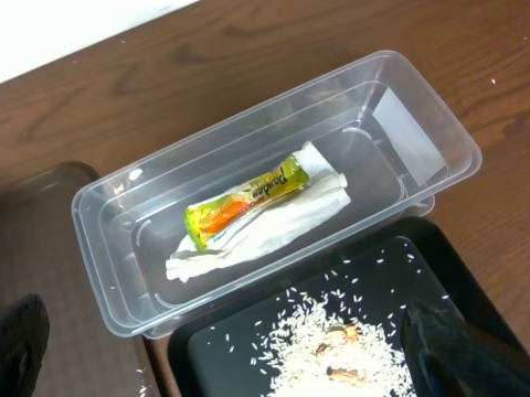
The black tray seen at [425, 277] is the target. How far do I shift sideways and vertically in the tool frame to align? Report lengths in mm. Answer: right by 197 millimetres, down by 142 millimetres
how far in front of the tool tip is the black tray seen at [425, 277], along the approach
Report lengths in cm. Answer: 21.0 centimetres
